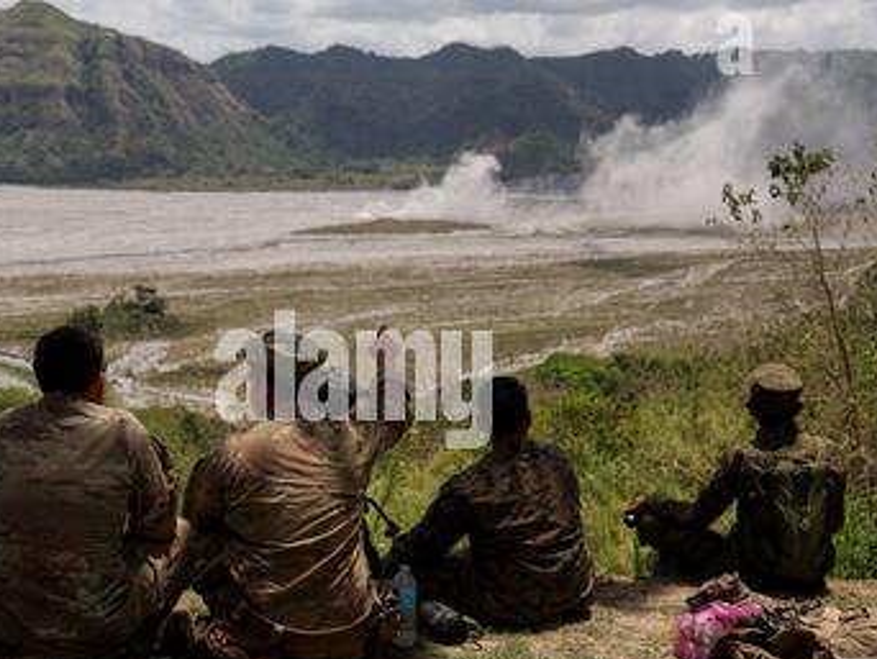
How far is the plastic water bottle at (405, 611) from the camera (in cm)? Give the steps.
Edge pixels: (405, 564), (406, 647)
Real size ≈ 33.2 cm
Size in the image = sqrt((406 - 405)^2 + (647 - 564)^2) = 83 px
Focal length ≈ 1250 px
Distance = focal length * real size / size in the image = 1250 * 33.2 / 83 = 500.0 cm
